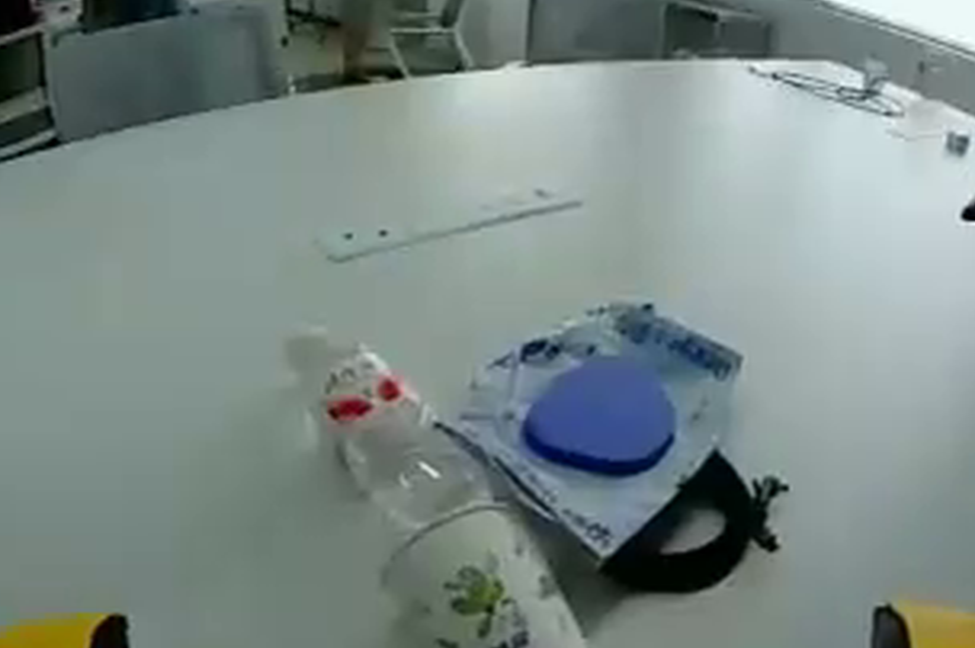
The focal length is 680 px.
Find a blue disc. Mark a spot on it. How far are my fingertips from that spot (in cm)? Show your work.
Where the fingertips would meet: at (486, 585), depth ≈ 12.4 cm
Blue disc: at (598, 418), depth ≈ 37.8 cm
Forward = object depth - fingertip depth = 37.8 - 12.4 = 25.4 cm
Right of the fingertips ≈ 5.8 cm
Down from the fingertips ≈ 0.3 cm
Total distance = √(forward² + right² + down²) = √(25.4² + 5.8² + 0.3²) = 26.1 cm
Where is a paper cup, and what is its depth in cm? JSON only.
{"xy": [476, 588], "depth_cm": 25.9}
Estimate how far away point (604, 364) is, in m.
0.43
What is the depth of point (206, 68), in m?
1.09
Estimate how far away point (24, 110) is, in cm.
196.3
